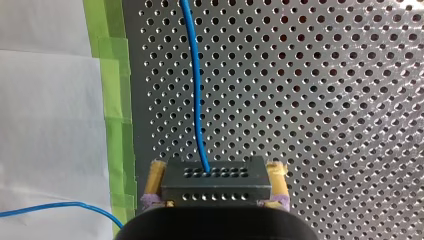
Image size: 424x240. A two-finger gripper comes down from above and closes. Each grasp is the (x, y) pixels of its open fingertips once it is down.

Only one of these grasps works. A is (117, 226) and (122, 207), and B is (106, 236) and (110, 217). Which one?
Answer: A

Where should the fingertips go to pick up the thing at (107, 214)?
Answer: [[107, 219], [111, 204]]

